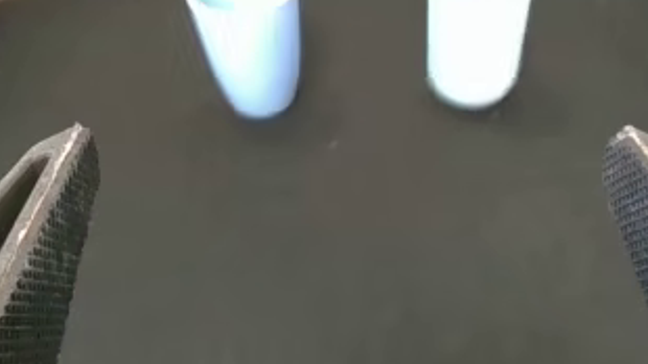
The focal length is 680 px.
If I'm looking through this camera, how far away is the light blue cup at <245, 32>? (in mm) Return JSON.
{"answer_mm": 448}

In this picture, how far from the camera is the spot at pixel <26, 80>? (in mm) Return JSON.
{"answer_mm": 603}

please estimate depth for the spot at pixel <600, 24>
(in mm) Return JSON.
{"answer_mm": 567}

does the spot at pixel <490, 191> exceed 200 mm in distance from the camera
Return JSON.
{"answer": true}

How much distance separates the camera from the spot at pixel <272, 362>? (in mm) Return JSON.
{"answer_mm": 378}

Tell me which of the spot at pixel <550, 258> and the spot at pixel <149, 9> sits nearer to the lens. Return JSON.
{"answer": "spot at pixel <550, 258>"}

